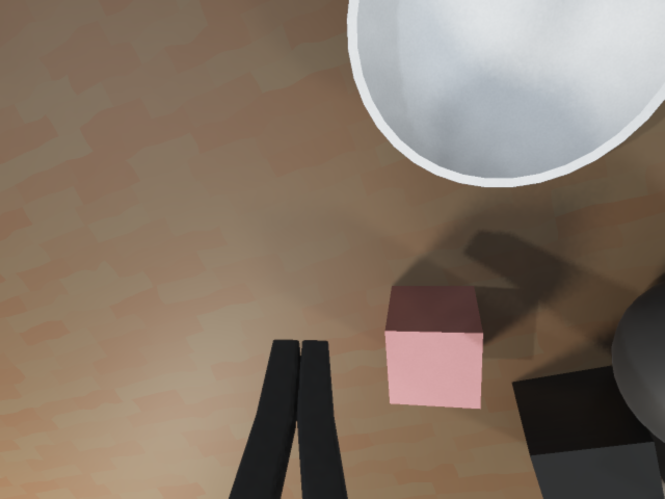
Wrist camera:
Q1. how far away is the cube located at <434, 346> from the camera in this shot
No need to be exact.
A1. 7in

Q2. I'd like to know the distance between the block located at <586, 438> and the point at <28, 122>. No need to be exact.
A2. 11in

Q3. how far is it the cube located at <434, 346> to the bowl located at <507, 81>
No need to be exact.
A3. 4in

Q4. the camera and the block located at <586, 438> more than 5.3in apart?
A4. Yes

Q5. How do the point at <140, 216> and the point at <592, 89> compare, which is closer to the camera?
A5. The point at <592, 89>

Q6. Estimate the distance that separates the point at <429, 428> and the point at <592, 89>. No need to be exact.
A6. 7in

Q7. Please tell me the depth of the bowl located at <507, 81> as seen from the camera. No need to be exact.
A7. 6in

